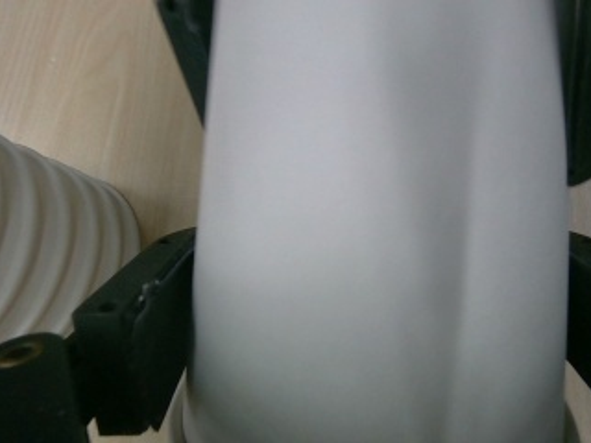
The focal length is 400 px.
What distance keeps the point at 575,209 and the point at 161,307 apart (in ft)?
0.435

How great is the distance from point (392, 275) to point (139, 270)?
4.5 centimetres

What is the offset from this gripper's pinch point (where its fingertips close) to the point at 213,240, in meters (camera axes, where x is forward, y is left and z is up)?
(-0.048, 0.033, 0.003)

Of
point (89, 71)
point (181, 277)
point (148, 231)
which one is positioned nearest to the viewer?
point (181, 277)

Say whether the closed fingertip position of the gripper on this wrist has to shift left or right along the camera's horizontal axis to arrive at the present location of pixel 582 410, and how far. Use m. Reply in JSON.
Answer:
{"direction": "right", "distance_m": 0.059}

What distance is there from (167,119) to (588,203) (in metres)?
0.176

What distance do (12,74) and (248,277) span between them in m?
0.251

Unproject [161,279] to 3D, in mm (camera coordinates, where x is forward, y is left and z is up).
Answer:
(69, 22, -10)

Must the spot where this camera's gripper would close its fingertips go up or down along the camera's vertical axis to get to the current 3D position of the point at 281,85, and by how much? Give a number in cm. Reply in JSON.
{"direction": "up", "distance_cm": 2.4}

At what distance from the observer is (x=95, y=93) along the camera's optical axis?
0.211 meters

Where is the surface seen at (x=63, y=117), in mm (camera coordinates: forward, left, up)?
(213, 118, 53)

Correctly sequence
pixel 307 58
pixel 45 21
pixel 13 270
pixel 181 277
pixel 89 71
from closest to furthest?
pixel 307 58 < pixel 181 277 < pixel 13 270 < pixel 89 71 < pixel 45 21

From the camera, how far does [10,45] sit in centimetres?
24.3

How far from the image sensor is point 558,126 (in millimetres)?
55

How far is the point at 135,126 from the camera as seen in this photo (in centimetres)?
19.7

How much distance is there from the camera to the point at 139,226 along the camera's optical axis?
180 mm

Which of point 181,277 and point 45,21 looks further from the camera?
point 45,21

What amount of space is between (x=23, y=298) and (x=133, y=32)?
15.0 centimetres

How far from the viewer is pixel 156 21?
21.2cm

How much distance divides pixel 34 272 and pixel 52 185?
0.102 ft

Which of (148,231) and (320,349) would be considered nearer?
(320,349)

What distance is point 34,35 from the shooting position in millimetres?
239

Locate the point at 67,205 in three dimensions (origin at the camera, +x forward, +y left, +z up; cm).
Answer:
(14.4, 7.8, 0.5)

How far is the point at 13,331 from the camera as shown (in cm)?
13.1

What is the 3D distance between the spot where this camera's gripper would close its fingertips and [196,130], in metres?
0.109

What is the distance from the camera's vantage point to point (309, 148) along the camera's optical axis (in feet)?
0.169

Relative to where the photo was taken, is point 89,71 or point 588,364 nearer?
point 588,364
